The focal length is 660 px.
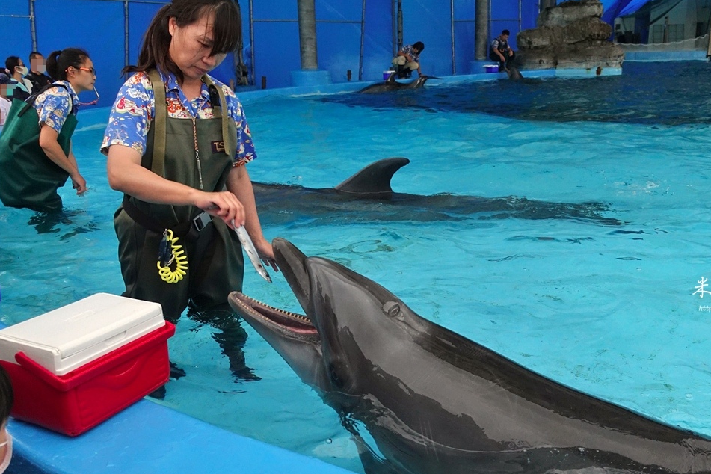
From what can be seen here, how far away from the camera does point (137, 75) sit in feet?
8.55

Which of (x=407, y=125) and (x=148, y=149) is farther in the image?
(x=407, y=125)

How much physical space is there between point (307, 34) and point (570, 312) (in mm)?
16692

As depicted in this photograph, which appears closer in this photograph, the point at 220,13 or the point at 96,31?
the point at 220,13

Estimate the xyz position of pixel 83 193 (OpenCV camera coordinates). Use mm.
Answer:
(-2156, -347, 5410)

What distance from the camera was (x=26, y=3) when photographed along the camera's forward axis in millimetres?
13714

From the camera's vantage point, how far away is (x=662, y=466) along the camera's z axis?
186cm

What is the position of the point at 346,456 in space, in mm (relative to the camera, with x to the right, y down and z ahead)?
(-35, 902, 2728)

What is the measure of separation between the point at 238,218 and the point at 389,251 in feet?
10.2

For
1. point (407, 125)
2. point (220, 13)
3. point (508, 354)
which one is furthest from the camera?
point (407, 125)

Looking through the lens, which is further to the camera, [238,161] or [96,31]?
[96,31]

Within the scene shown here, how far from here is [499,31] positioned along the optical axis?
96.7 ft

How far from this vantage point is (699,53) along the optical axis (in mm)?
32606

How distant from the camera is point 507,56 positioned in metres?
23.5

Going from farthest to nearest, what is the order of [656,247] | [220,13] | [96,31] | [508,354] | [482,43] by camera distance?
[482,43], [96,31], [656,247], [508,354], [220,13]

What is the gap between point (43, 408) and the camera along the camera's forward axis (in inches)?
71.1

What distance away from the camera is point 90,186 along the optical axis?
8130 millimetres

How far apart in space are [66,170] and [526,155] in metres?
6.46

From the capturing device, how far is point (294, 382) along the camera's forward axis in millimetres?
3333

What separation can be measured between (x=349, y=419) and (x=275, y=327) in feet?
1.50

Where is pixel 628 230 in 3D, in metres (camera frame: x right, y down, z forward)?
(2.40, -0.06, 5.71)

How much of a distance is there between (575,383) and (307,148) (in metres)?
8.08

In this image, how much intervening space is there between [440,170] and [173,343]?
19.2ft
